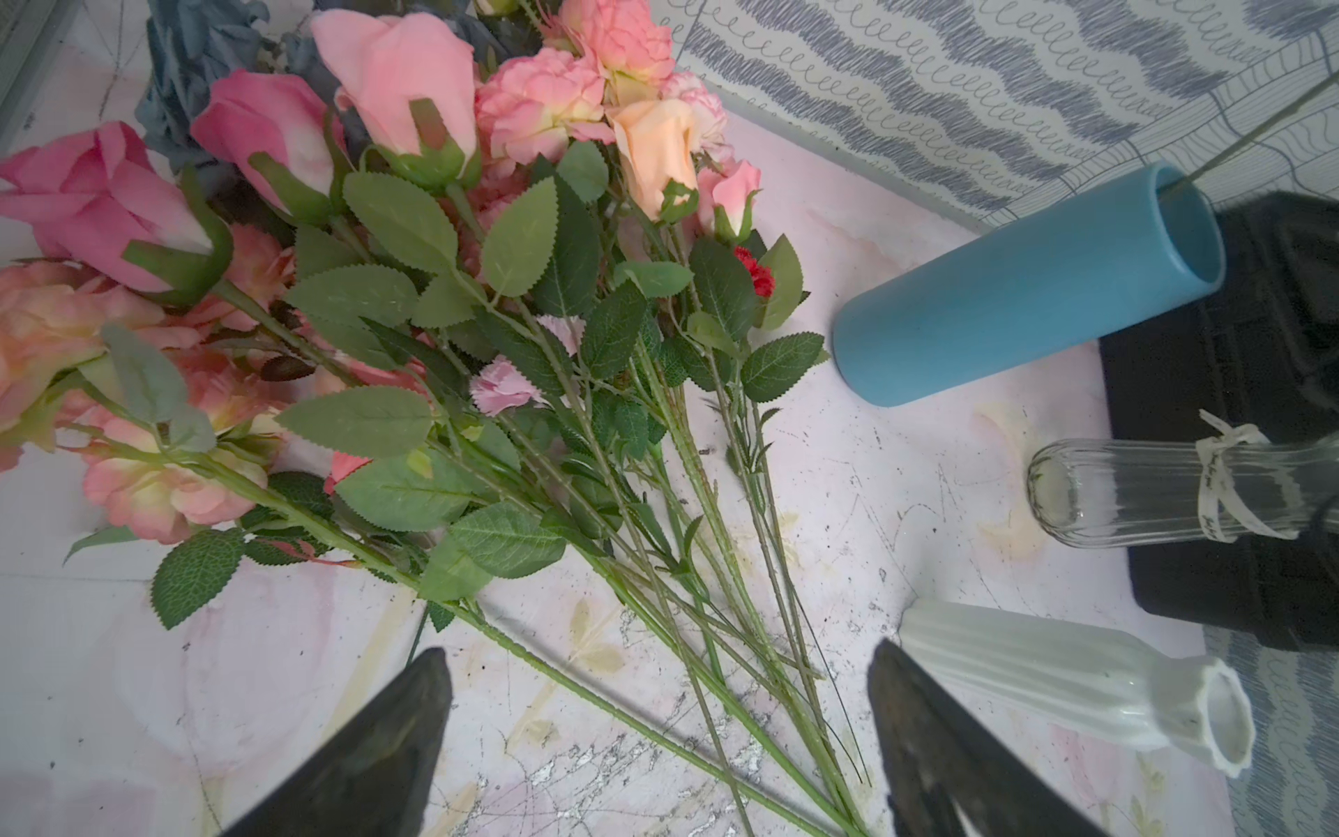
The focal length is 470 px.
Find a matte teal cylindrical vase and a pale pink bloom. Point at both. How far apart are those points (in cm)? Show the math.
Matte teal cylindrical vase: pixel (1113, 257), depth: about 24.5 cm
Pale pink bloom: pixel (541, 102), depth: about 21.4 cm
Gap in the image plane: about 29.7 cm
Depth gap = 24.5 - 21.4 = 3.1 cm
Total distance = sqrt(gap in the image plane^2 + depth gap^2) = sqrt(29.7^2 + 3.1^2) = 29.9 cm
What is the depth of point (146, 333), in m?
0.18
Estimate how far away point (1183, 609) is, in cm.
48.7
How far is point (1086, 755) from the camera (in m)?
0.45
